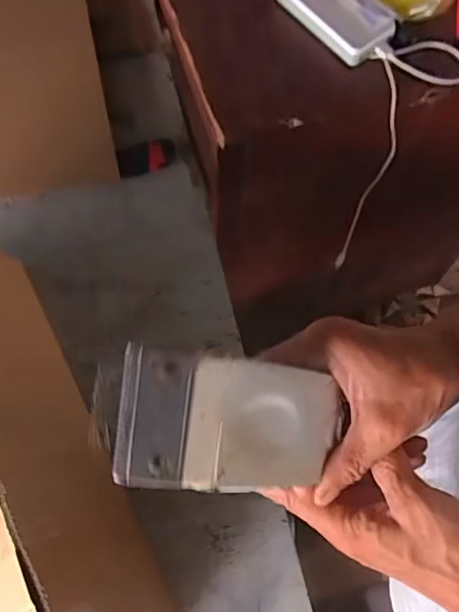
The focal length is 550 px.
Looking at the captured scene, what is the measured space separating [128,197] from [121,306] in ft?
0.505

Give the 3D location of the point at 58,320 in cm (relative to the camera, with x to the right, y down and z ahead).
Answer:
(-22.3, 2.7, 72.8)

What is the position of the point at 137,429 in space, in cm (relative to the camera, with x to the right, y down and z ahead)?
(-4.4, 6.0, 25.3)

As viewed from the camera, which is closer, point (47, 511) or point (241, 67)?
point (47, 511)

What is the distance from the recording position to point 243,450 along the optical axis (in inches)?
10.69

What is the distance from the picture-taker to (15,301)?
658mm

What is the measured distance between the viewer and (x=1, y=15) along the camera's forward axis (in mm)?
1125

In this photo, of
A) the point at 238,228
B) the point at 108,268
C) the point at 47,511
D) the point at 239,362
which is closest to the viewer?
the point at 239,362

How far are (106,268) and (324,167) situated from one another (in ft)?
1.221

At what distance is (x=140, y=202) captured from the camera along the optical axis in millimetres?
809

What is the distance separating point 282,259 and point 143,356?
33.90 inches

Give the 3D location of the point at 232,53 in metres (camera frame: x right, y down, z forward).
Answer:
(0.002, -0.328, 0.872)

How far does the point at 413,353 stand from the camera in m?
0.314

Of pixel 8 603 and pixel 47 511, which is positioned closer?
pixel 8 603

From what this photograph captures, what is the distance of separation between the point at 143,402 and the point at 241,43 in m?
0.739

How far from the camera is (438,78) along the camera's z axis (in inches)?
32.77

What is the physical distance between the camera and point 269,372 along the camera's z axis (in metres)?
0.281

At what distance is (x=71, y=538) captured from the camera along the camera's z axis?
474mm

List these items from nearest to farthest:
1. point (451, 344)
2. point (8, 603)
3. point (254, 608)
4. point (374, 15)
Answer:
point (451, 344), point (8, 603), point (254, 608), point (374, 15)

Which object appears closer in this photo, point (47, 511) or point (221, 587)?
point (47, 511)

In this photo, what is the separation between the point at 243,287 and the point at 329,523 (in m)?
0.876

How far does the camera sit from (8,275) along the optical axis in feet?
2.246

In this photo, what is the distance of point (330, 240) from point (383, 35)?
1.096ft
